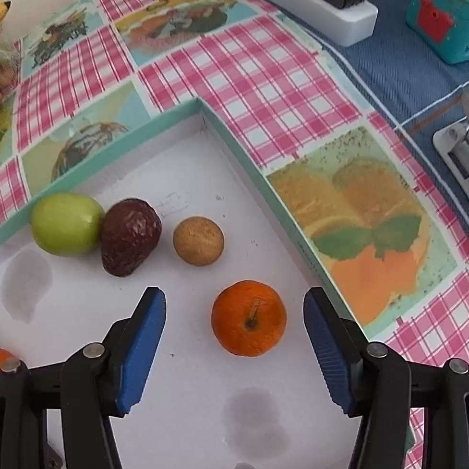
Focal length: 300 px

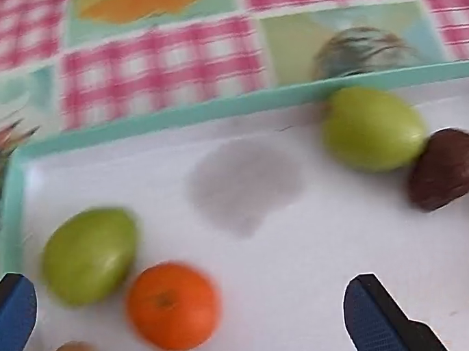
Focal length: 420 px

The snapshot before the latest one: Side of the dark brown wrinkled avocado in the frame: left.
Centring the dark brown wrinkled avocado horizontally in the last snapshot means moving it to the left.
